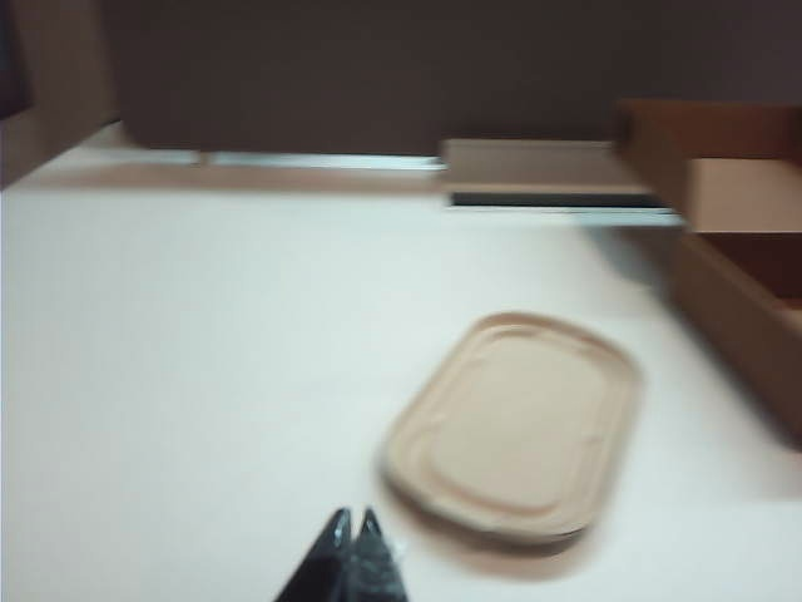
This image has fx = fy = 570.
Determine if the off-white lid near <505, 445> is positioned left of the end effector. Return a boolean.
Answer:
false
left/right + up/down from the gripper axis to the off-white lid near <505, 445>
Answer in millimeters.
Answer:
62 mm right, 152 mm down
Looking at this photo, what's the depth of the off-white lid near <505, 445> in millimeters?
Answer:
328 mm
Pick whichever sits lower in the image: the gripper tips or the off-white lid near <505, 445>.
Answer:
the gripper tips
